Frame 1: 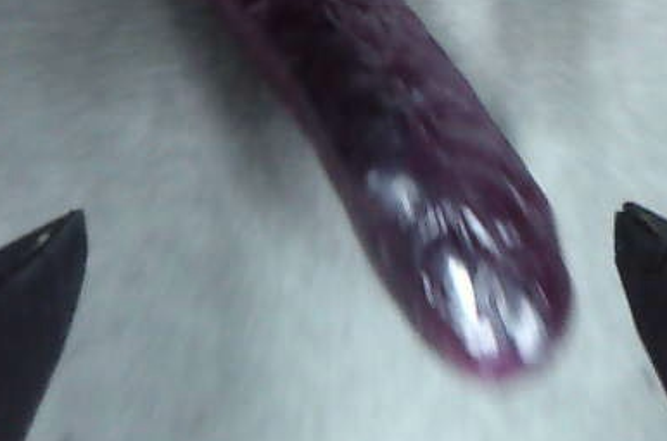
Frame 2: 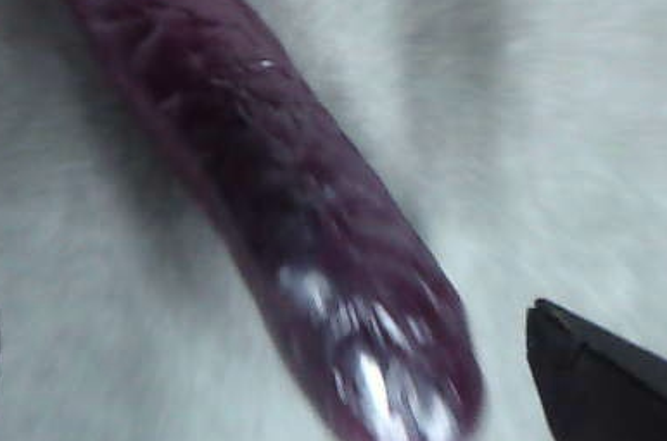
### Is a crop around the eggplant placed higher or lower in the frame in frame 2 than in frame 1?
lower

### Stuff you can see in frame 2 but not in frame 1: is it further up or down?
up

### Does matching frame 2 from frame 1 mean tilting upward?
yes

